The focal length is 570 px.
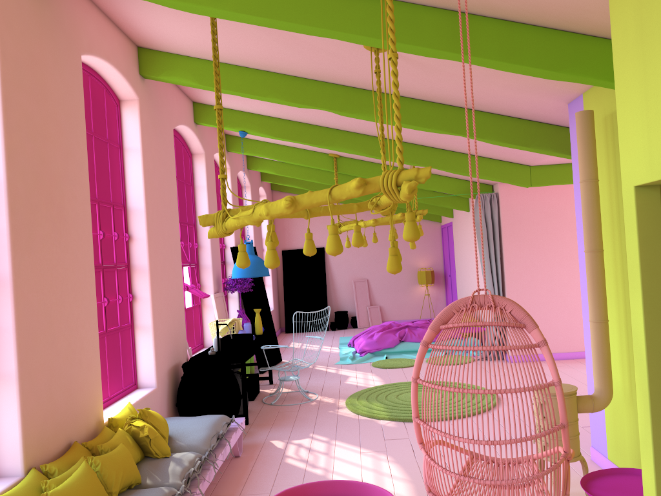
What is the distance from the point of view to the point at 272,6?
368 cm

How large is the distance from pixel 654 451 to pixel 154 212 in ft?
16.0

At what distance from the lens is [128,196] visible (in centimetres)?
572

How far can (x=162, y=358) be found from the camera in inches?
233

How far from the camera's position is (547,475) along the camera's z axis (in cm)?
295

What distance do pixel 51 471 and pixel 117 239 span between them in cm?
247

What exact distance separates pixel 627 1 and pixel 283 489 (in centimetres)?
412

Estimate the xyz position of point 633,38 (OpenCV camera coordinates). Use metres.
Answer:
(1.37, -0.98, 2.59)

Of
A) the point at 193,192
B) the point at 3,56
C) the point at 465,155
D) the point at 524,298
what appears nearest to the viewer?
the point at 3,56

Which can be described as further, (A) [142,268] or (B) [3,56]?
(A) [142,268]

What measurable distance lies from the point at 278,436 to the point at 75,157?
355cm

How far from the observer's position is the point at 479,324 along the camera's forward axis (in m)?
3.08

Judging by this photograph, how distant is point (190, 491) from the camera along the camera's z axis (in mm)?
3901

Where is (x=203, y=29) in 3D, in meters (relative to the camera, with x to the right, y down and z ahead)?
(-1.08, -1.92, 4.89)

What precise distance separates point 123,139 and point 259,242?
7.09 metres

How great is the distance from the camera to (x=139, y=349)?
5.70 metres

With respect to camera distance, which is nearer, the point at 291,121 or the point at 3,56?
the point at 3,56

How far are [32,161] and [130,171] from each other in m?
2.05

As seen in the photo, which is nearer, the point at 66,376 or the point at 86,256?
the point at 66,376

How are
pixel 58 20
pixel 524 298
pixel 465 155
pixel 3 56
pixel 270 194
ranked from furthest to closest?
pixel 270 194 > pixel 524 298 > pixel 465 155 > pixel 58 20 > pixel 3 56

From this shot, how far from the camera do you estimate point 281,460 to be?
17.8 feet

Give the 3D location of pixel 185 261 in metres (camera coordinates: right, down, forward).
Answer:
(-1.88, 0.09, 7.41)

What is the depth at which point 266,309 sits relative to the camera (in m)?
10.7
